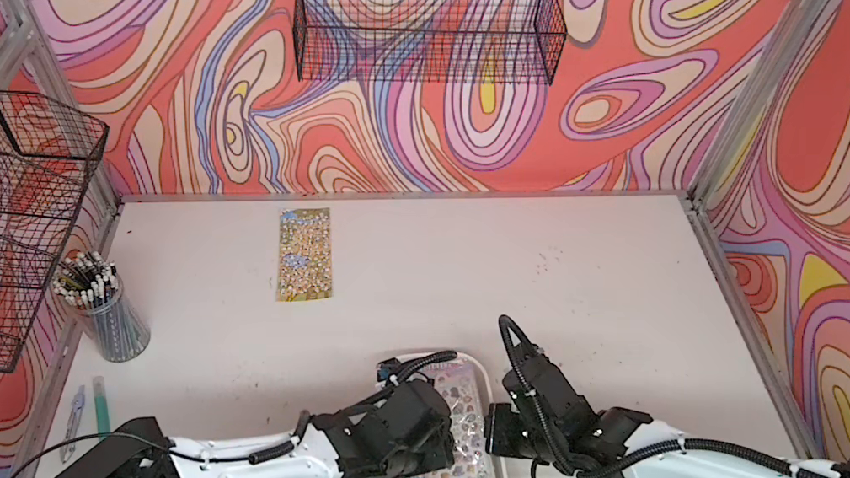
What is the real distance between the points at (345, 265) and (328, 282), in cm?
4.8
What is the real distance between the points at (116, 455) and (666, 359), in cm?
84.9
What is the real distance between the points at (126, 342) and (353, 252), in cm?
41.1
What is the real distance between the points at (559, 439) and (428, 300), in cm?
43.5
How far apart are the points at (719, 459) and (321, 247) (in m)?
0.76
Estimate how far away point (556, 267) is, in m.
1.12
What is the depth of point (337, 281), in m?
1.09
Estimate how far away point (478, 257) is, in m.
1.13
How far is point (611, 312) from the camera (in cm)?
105.8
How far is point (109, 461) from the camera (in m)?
0.47
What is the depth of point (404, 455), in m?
0.71
